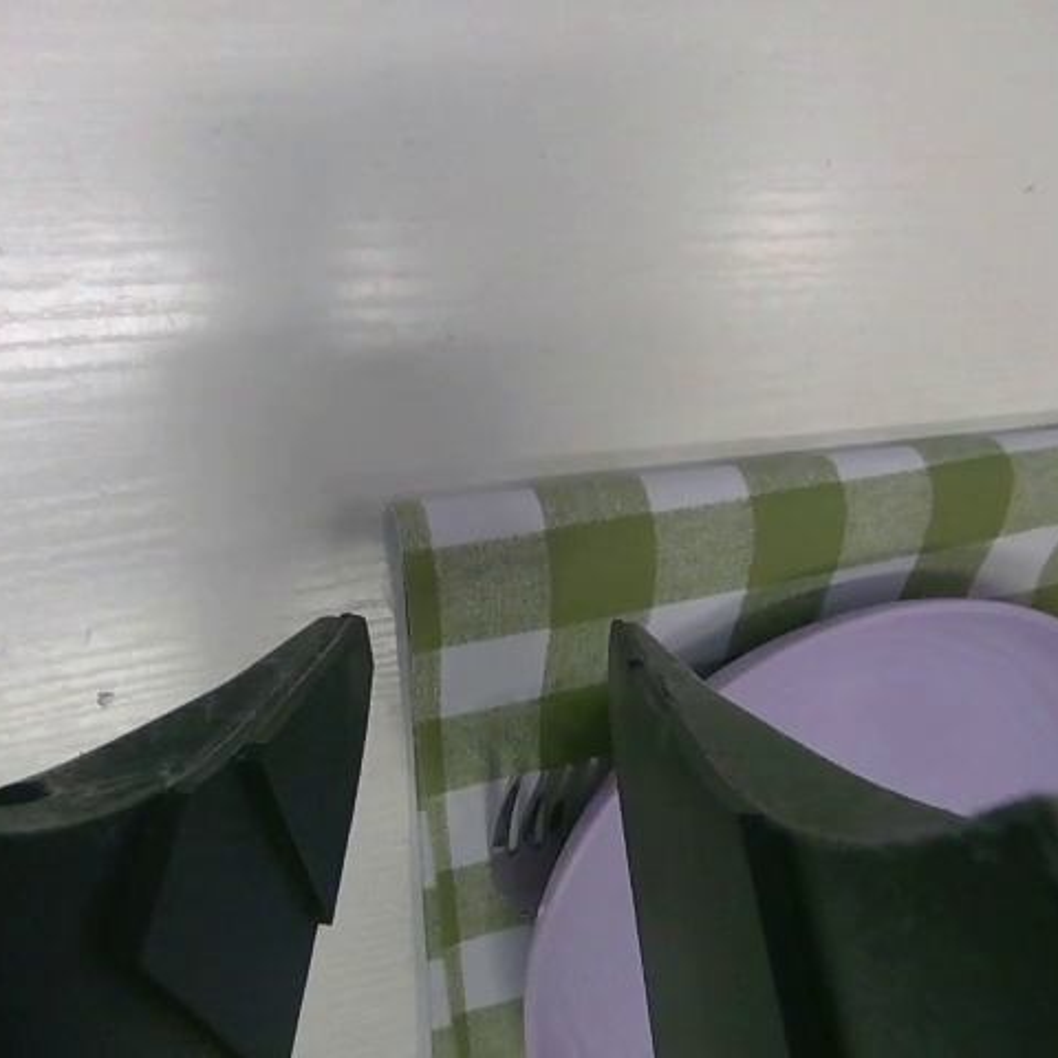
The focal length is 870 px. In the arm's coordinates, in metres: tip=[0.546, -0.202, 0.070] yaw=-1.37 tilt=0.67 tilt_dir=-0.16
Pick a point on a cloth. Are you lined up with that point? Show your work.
Cloth: at (525, 574)
Going straight down, the gripper lands at: (448, 570)
Error right in the picture ≈ 0.017 m
Error up in the picture ≈ -0.002 m
Picture right, in the arm's axes = (cos(yaw), sin(yaw)) = (cos(-1.37), sin(-1.37)) = (0.199, -0.980)
Picture up, in the arm's axes = (-sin(yaw), cos(yaw)) = (0.980, 0.199)
Move = error right * picture right + error up * picture up = 0.017 * (0.199, -0.980) + (-0.002) * (0.980, 0.199) = (0.001, -0.017) m
Target = tip + move = (0.546, -0.202) + (0.001, -0.017) = (0.547, -0.219) m
Distance to move = sqrt(0.001^2 + (-0.017)^2) = 0.017 m
Lined up (within 0.02 m)? 0.017 < 0.02, so yes
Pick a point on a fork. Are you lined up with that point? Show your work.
Fork: at (536, 805)
Going straight down, the gripper lands at: (448, 570)
Error right in the picture ≈ 0.025 m
Error up in the picture ≈ -0.070 m
Picture right, in the arm's axes = (cos(yaw), sin(yaw)) = (cos(-1.37), sin(-1.37)) = (0.199, -0.980)
Picture up, in the arm's axes = (-sin(yaw), cos(yaw)) = (0.980, 0.199)
Move = error right * picture right + error up * picture up = 0.025 * (0.199, -0.980) + (-0.070) * (0.980, 0.199) = (-0.064, -0.038) m
Target = tip + move = (0.546, -0.202) + (-0.064, -0.038) = (0.482, -0.240) m
Distance to move = sqrt((-0.064)^2 + (-0.038)^2) = 0.074 m
Lined up (within 0.02 m)? 0.074 >= 0.02, so no
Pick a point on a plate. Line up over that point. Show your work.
Plate: at (900, 750)
Going straight down, the gripper lands at: (448, 570)
Error right in the picture ≈ 0.131 m
Error up in the picture ≈ -0.068 m
Picture right, in the arm's axes = (cos(yaw), sin(yaw)) = (cos(-1.37), sin(-1.37)) = (0.199, -0.980)
Picture up, in the arm's axes = (-sin(yaw), cos(yaw)) = (0.980, 0.199)
Move = error right * picture right + error up * picture up = 0.131 * (0.199, -0.980) + (-0.068) * (0.980, 0.199) = (-0.041, -0.142) m
Target = tip + move = (0.546, -0.202) + (-0.041, -0.142) = (0.505, -0.344) m
Distance to move = sqrt((-0.041)^2 + (-0.142)^2) = 0.148 m
Already lined up (within 0.02 m)? 0.148 >= 0.02, so no
